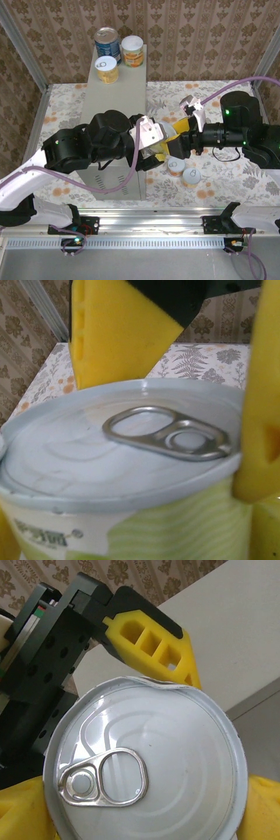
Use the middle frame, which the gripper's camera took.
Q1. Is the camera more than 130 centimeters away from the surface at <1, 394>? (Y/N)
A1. N.

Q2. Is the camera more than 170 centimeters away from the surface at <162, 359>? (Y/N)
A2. N.

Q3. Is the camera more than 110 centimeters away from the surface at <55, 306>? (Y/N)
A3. N.

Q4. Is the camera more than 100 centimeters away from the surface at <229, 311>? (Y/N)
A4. N.

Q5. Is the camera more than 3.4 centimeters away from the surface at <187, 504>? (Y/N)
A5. Y.

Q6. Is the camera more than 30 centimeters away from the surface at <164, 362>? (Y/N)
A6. Y.

